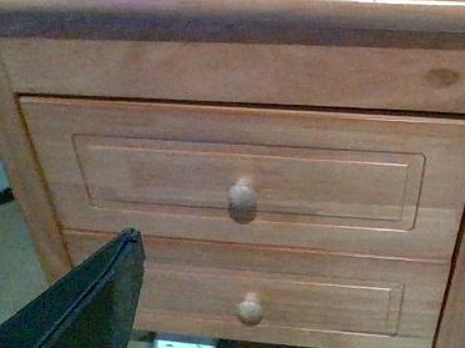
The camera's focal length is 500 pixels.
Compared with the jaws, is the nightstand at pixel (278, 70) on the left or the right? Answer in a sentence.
The side of the gripper that the nightstand is on is the left.

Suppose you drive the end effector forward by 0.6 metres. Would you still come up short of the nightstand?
No.

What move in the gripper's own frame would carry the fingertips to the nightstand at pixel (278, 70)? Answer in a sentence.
You'd move 0.026 metres to the left, 0.071 metres down and 0.264 metres forward.

